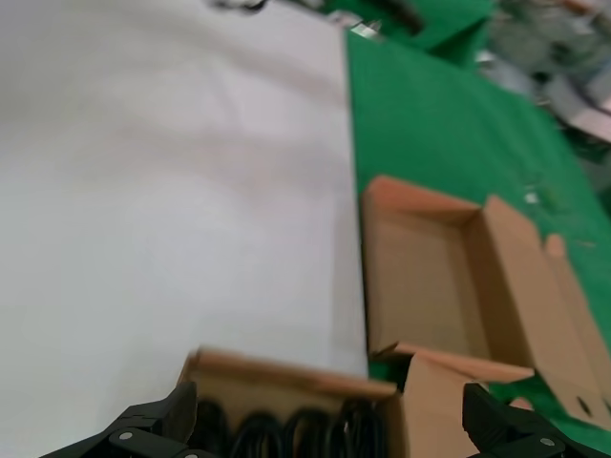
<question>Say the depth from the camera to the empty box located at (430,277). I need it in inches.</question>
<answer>It's about 20.0 inches away.</answer>
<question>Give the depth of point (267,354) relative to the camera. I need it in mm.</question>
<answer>It's about 366 millimeters away.</answer>
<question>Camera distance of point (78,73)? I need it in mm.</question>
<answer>Maybe 474 millimeters.</answer>
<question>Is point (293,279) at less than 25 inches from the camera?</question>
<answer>Yes</answer>
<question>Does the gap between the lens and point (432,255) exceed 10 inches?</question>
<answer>Yes</answer>
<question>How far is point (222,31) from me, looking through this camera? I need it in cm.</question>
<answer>About 65.5 centimeters from the camera.</answer>
